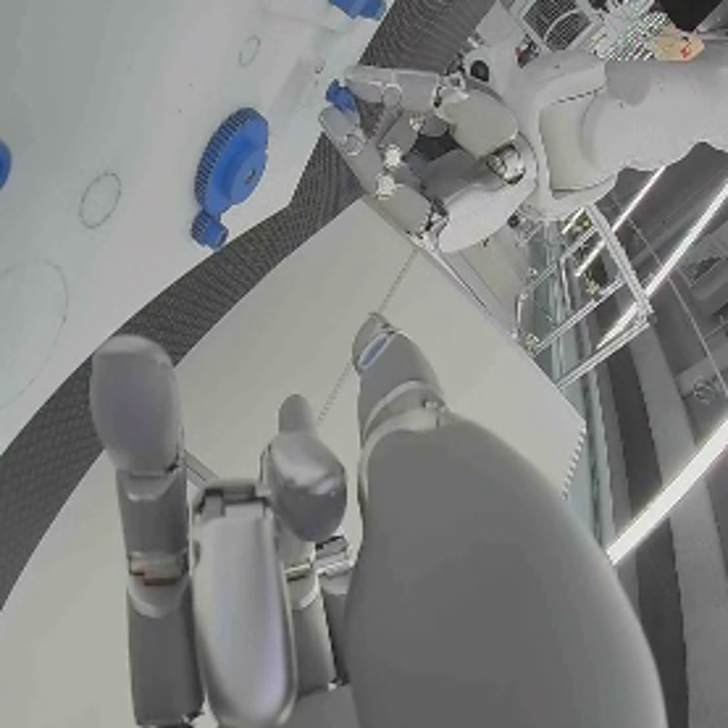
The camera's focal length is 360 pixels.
1. From the camera, how far is the gear near (232,156) in inches?
8.4
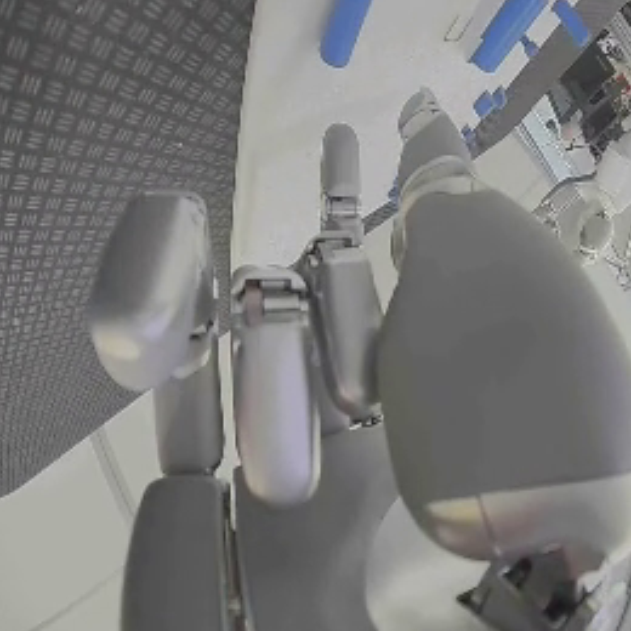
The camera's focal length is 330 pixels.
2. From the camera, how far is point (268,88) in inches?
5.2
